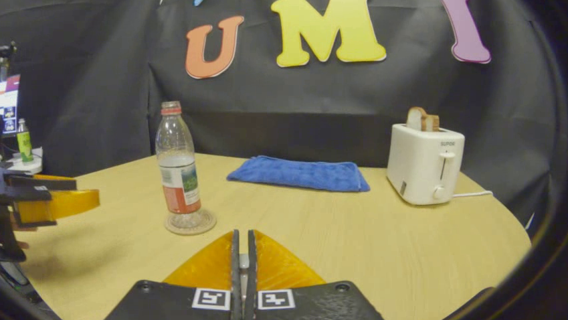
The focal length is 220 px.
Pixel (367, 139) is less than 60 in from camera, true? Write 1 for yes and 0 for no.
1
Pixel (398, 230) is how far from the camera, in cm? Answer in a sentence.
The camera is separated from pixel (398, 230) by 31.8 cm.
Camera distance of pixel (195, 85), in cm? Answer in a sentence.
In camera coordinates, pixel (195, 85) has a depth of 91.0 cm.
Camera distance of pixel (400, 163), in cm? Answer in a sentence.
The range from the camera to pixel (400, 163) is 47.9 cm.
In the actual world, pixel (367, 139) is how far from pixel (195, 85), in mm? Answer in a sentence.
Going straight from pixel (367, 139) to pixel (195, 85) covers 782 mm.
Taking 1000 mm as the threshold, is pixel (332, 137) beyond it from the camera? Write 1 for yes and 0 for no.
0
